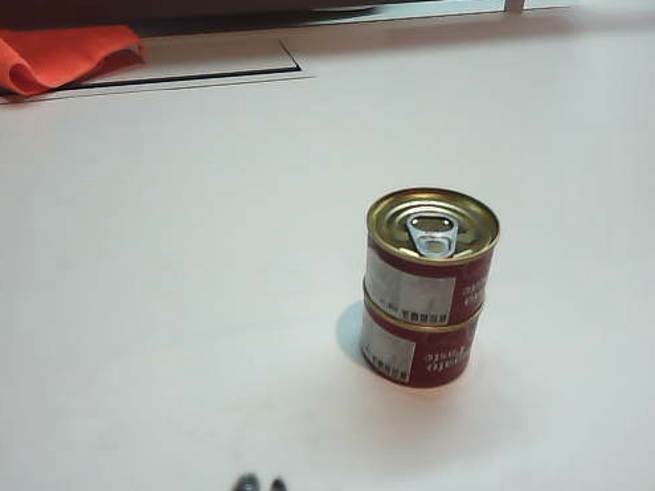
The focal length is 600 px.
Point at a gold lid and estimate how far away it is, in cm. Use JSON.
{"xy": [434, 226], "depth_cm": 24.1}
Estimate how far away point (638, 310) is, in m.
0.319
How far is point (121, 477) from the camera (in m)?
0.236
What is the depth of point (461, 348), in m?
0.264
